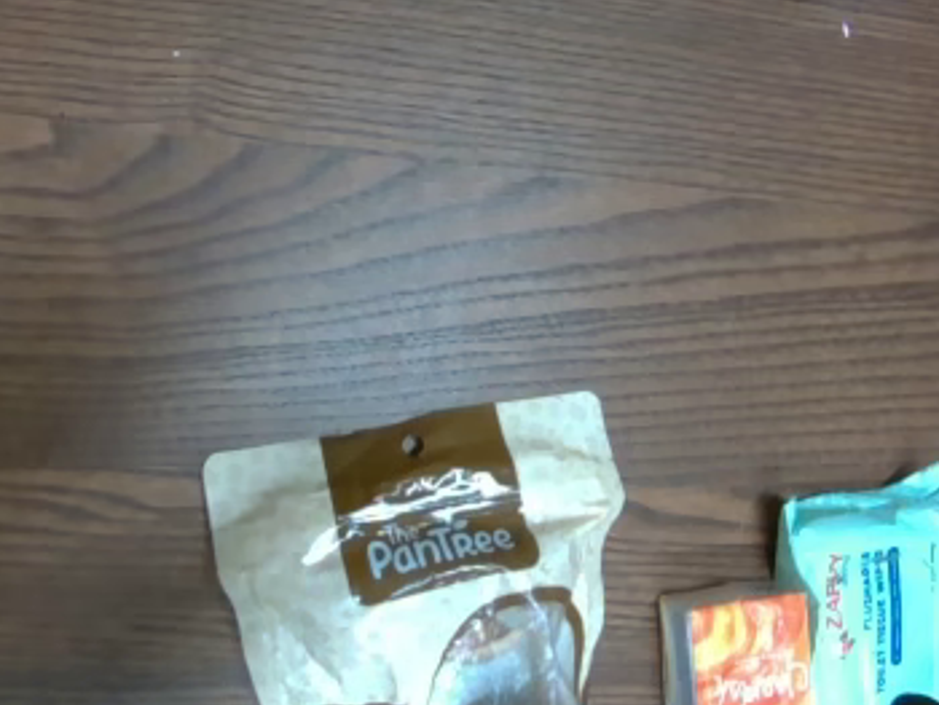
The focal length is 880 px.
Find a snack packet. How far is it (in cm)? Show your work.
Position in the image: (406, 532)
Edge pixels: (258, 698), (591, 657)
Size in the image = sqrt((591 - 258)^2 + (698 - 657)^2) = 336 px
Real size: about 12.7 cm
Distance = focal length * real size / size in the image = 880 * 12.7 / 336 = 33.3 cm
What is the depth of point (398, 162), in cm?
32.5
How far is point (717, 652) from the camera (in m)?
0.332
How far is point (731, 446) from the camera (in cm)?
35.8
